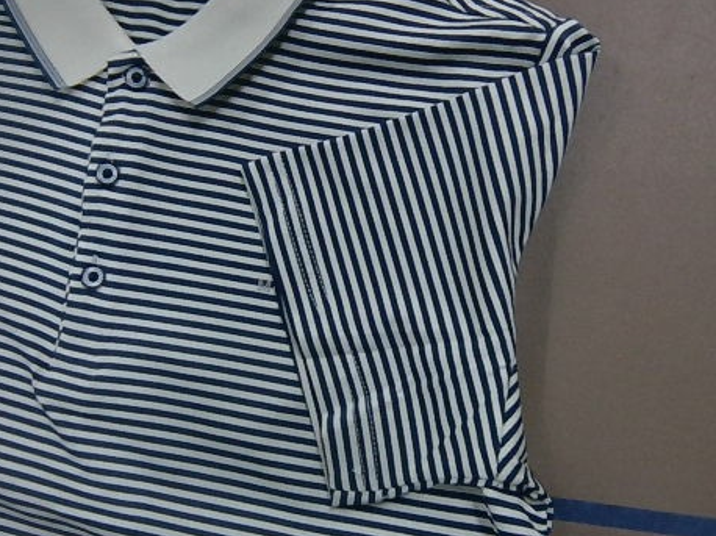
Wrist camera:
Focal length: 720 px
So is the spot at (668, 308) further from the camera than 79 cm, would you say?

no

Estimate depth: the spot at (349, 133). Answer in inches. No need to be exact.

14 in

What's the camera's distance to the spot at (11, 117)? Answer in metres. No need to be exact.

0.37 m

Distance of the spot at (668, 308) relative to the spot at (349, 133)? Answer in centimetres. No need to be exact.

17 cm

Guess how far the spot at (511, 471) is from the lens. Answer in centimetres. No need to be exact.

30 cm

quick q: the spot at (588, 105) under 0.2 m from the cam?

no

